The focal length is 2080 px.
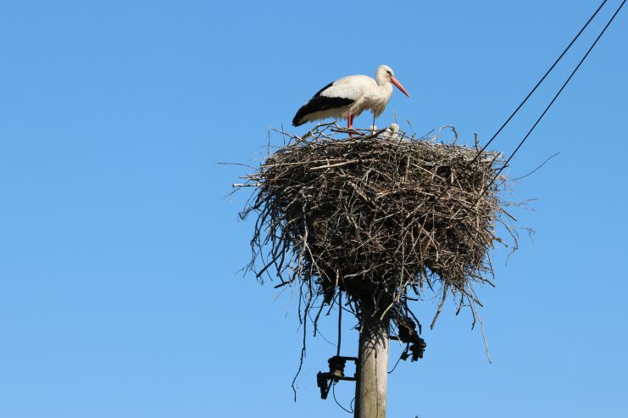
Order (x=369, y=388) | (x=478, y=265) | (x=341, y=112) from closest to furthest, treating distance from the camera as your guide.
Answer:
1. (x=369, y=388)
2. (x=478, y=265)
3. (x=341, y=112)

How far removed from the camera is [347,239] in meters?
14.1

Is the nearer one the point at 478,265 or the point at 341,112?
the point at 478,265

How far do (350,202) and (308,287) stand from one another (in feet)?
2.80

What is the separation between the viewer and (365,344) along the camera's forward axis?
43.0 feet

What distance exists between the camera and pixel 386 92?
2180 cm

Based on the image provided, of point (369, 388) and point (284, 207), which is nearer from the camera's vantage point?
point (369, 388)

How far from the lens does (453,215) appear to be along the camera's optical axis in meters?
14.6

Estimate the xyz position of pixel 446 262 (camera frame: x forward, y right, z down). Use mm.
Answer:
(14245, 906, 366)

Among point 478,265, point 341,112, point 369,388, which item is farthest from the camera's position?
point 341,112

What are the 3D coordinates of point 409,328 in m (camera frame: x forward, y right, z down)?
(13.66, 0.63, 0.79)

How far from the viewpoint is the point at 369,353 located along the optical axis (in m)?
13.0

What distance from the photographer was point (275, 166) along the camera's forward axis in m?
15.7

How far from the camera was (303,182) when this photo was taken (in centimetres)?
1517

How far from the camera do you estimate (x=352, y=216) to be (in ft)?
46.8

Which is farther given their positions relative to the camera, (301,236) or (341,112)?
(341,112)

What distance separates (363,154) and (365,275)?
165 cm

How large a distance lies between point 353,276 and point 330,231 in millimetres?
508

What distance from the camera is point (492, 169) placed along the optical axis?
15.8 metres

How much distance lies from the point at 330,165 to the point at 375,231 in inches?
34.1

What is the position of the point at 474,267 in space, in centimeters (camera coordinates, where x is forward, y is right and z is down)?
(1495, 115, 42)

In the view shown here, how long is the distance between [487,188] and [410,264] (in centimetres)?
173

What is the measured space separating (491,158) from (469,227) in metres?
1.48
